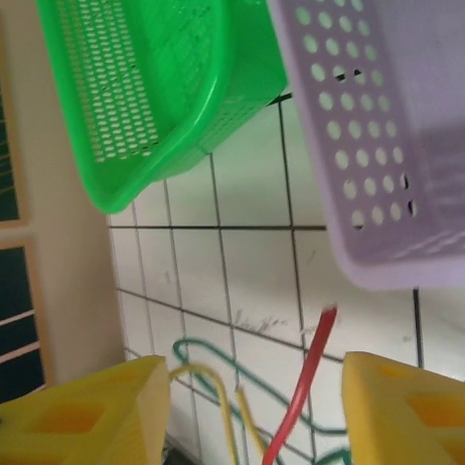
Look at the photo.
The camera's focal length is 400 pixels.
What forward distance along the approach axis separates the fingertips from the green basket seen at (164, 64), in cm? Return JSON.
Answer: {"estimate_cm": 38.3}
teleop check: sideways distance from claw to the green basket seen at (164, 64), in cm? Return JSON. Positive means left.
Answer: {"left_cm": 9.0}
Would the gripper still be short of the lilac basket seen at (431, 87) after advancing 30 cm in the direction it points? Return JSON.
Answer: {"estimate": false}
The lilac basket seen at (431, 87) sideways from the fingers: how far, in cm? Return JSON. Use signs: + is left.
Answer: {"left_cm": -9.7}
